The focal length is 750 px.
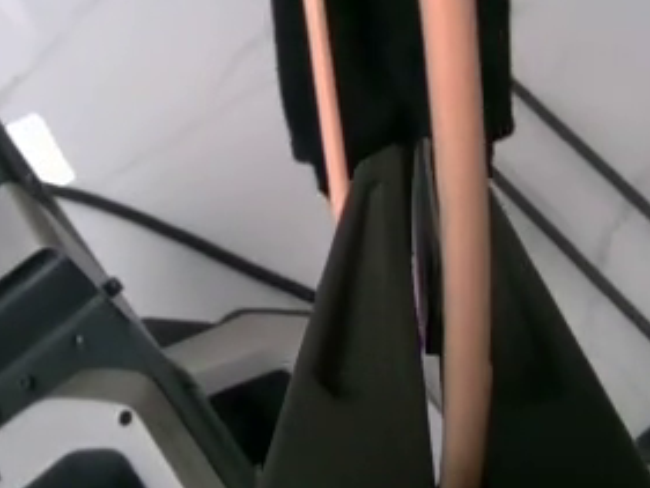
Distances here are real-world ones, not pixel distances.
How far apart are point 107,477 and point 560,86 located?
3.528ft

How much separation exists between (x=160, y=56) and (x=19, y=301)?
99.5 cm

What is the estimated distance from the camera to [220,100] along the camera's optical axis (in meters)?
1.288

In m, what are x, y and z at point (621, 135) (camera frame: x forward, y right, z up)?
(1.210, 0.488, 0.179)

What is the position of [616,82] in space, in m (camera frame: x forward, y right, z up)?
(1.246, 0.498, 0.276)

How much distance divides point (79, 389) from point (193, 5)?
3.629 feet

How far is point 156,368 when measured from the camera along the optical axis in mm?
410

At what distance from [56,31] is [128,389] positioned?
45.24 inches

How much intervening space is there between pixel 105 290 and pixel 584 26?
1.120 m

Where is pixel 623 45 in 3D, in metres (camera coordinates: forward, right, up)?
(1.273, 0.523, 0.348)

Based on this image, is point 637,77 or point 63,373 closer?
point 63,373

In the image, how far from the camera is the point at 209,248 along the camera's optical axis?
1.185m

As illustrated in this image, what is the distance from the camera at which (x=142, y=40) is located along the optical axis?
135.0 centimetres

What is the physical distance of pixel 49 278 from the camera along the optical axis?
0.419 metres

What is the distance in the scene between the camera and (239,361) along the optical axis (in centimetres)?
85.4

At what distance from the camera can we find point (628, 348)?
1.080 m

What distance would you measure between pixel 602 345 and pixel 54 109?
3.212 ft

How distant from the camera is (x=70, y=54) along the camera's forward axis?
135.0cm

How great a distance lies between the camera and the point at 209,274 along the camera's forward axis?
1.171 m
